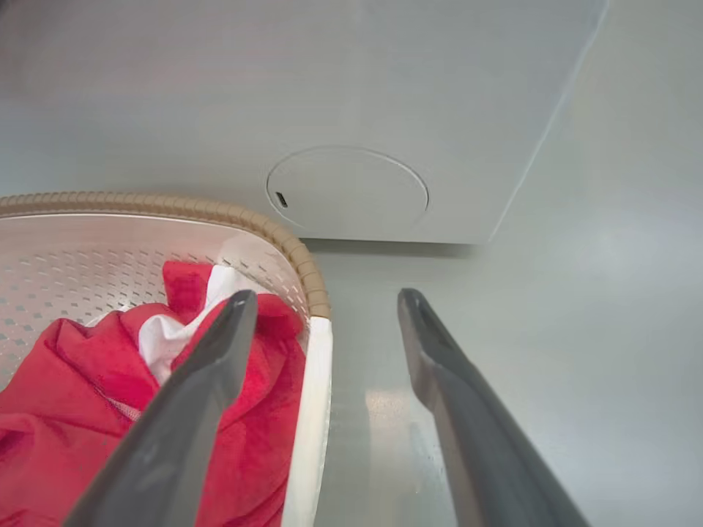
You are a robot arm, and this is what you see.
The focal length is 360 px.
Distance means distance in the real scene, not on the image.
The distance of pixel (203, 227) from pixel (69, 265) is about 13.0 centimeters.
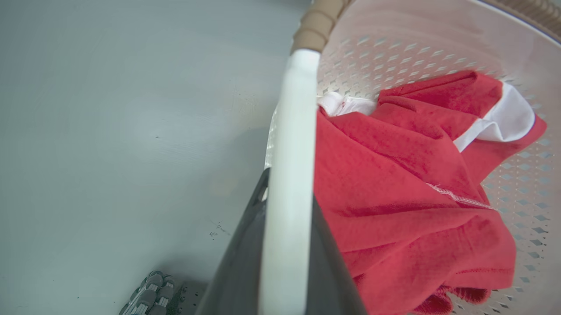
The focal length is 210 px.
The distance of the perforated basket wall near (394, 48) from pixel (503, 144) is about 13.0 centimeters.
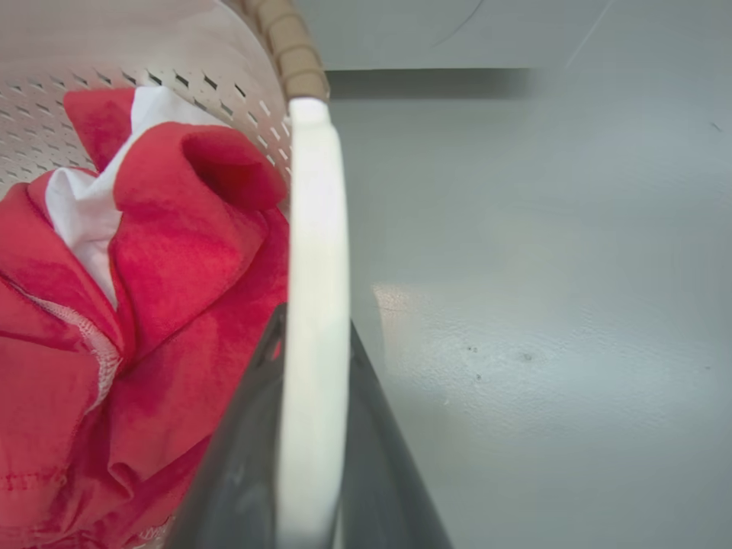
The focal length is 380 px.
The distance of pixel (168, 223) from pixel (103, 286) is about 4.0 centimeters.
